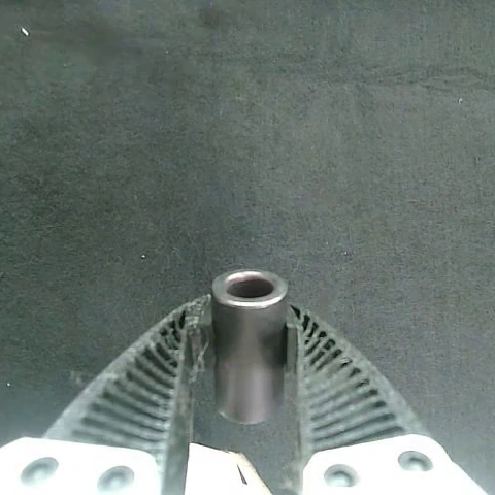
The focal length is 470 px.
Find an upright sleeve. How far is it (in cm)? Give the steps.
Pixel: (251, 357)
Endpoints: (250, 270), (250, 424)
Apparent size = 424 − 270 = 154 px
Physical size ≈ 4.3 cm
Distance = focal length × physical size ÷ apparent size = 470 × 4.3 ÷ 154 = 13.1 cm
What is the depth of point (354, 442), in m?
0.086
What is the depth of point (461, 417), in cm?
25.0
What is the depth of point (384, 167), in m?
0.264
